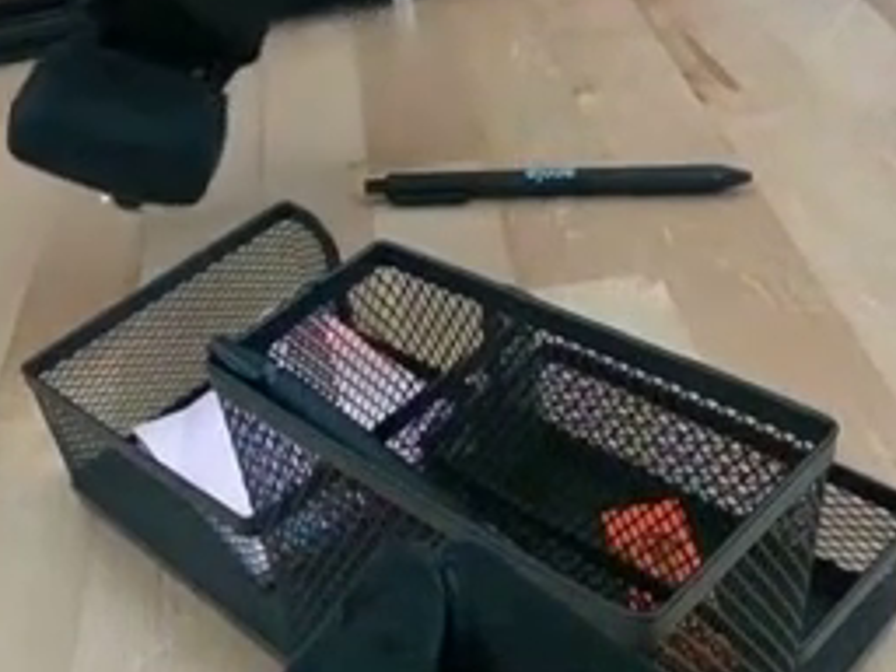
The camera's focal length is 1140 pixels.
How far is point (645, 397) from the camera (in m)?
0.21
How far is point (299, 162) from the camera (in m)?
0.50
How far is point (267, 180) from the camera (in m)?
0.49
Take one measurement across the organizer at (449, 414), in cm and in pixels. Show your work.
Actual size ≈ 22.2 cm
Opposite edges: (61, 344), (863, 648)
Apparent size = √((863 - 61)² + (648 - 344)²) = 858 px
